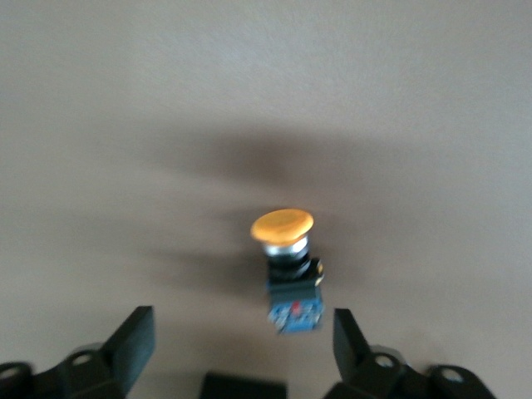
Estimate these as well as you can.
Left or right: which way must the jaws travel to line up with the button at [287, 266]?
right

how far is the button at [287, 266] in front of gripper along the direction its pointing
around 0.045 m

